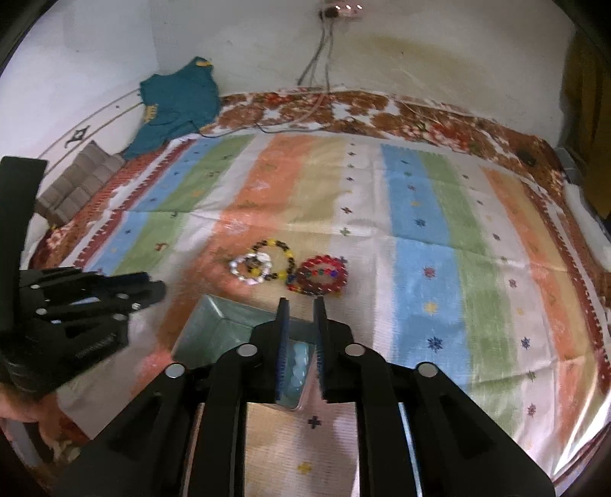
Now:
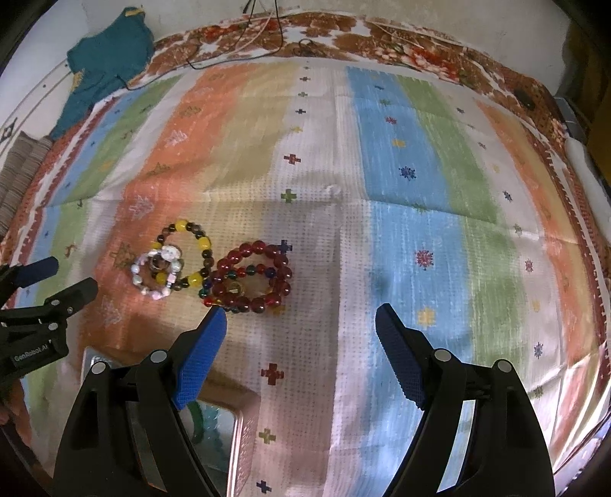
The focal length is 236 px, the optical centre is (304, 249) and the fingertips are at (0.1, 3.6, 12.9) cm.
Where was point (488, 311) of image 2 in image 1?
[477, 310]
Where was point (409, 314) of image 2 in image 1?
[419, 304]
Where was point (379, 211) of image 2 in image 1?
[400, 243]
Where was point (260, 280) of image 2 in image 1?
[327, 277]
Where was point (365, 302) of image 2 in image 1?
[391, 294]
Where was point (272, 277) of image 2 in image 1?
[334, 276]
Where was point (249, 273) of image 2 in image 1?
[320, 273]
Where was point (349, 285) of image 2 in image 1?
[381, 284]
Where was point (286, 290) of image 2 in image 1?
[343, 284]
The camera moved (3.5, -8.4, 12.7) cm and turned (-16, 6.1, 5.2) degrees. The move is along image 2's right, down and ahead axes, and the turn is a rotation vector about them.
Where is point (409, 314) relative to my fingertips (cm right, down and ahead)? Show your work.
Match in image 1: (419, 304)
Lens distortion: large, but it has little effect on this depth
With the camera's turn undone = (419, 304) rotated by (16, -6.1, -5.2) degrees = (389, 227)
Shift in y = 227 − 314 = -87 px
Pixels from centre = 227 − 249 = -22 px
Depth = (focal length × move down − pixels from centre × move ahead) / shift = (236 × (-8.4) − (-22) × 12.7) / (-87) = (-1982.4 − (-279.4)) / (-87) = -1703 / (-87) = 19.6 cm
Right of the camera ≈ 9.6 cm
Down from the camera ≈ 5.9 cm
Offset = (right, down, depth) − fingertips = (9.6, 5.9, 19.6) − (0.1, 3.6, 12.9) = (9.5, 2.3, 6.7) cm
Between the fingers? no
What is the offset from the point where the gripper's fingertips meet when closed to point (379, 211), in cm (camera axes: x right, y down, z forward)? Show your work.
Match in image 1: (400, 243)
Lens distortion: small
With the camera's turn undone = (400, 243) rotated by (16, -6.1, -5.2) degrees = (372, 168)
Shift in y = 168 − 211 = -43 px
Pixels from centre = 168 − 249 = -81 px
Depth = (focal length × move down − pixels from centre × move ahead) / shift = (236 × (-8.4) − (-81) × 12.7) / (-43) = (-1982.4 − (-1028.7)) / (-43) = -953.7 / (-43) = 22.2 cm
Right of the camera ≈ 7.4 cm
Down from the camera ≈ -3.8 cm
Offset = (right, down, depth) − fingertips = (7.4, -3.8, 22.2) − (0.1, 3.6, 12.9) = (7.3, -7.4, 9.3) cm
Between the fingers? no
